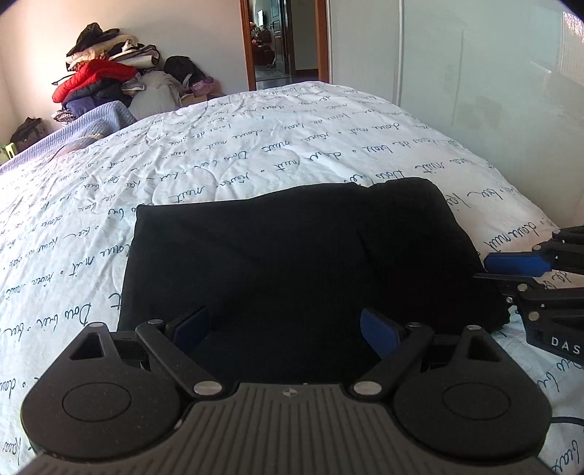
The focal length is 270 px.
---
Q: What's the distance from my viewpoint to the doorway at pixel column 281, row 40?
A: About 128.7 inches from the camera.
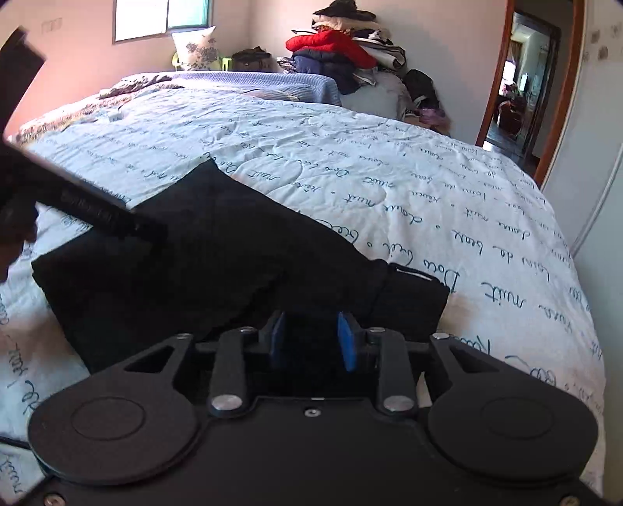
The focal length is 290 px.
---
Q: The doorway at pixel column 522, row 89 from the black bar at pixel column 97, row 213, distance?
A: That's roughly 186.9 inches.
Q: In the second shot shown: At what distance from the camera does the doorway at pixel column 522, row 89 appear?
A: The depth is 112.8 inches.
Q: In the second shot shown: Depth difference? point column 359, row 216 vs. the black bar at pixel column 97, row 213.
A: I'd say 6.0 inches.
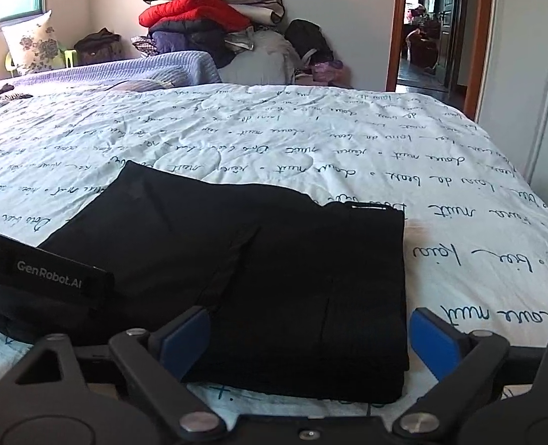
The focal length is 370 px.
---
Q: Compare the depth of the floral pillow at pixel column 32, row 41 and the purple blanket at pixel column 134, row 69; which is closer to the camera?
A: That would be the purple blanket.
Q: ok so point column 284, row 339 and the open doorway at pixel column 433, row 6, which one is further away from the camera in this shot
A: The open doorway at pixel column 433, row 6 is the more distant one.
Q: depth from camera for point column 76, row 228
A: 11.2 inches, roughly.
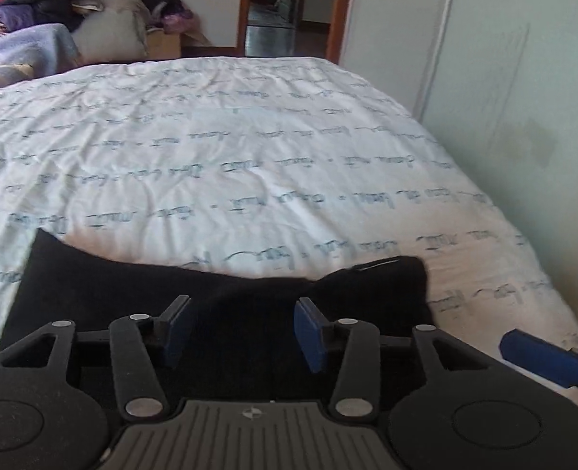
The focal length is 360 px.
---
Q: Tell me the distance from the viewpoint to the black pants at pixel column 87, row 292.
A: Somewhere near 7.7 inches.
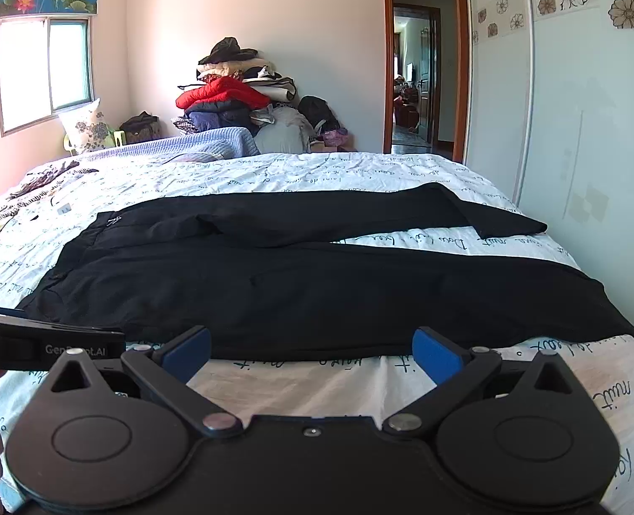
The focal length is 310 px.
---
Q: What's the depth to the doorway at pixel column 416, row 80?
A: About 151.7 inches.
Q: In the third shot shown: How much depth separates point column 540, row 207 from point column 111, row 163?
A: 4.0 inches.
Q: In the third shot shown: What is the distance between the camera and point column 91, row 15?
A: 106.6 inches, roughly.
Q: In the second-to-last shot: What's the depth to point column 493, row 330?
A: Roughly 9.5 inches from the viewpoint.
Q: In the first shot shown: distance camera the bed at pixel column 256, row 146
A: Close to 14.6 inches.
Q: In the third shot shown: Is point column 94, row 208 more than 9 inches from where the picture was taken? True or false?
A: true
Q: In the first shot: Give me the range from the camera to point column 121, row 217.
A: Point column 121, row 217 sits about 11.0 inches away.
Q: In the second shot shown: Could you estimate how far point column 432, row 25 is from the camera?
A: It's about 67.6 inches away.
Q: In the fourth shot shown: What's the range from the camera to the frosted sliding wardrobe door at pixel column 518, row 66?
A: Approximately 21.2 inches.
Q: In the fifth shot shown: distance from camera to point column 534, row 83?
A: It's about 26.7 inches away.
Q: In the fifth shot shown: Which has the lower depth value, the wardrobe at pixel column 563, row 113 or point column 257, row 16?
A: Pretty sure it's the wardrobe at pixel column 563, row 113.
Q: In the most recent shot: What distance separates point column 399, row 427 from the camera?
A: 2.1 inches, roughly.
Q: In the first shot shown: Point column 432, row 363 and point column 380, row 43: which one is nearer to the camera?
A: The nearer one is point column 432, row 363.
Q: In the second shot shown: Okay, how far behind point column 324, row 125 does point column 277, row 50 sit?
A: Close to 78.1 inches.
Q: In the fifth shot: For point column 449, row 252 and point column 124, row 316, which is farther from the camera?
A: Point column 449, row 252, it's more distant.
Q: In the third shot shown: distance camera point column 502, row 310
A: The depth is 8.1 inches.
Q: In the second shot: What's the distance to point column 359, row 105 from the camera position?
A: Close to 74.8 inches.
